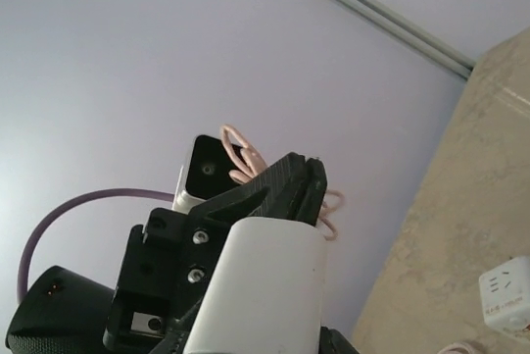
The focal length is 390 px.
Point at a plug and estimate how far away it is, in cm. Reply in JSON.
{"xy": [521, 290], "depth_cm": 34.4}
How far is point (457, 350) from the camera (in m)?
0.45
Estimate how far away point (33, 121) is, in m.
0.67
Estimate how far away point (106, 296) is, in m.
0.25
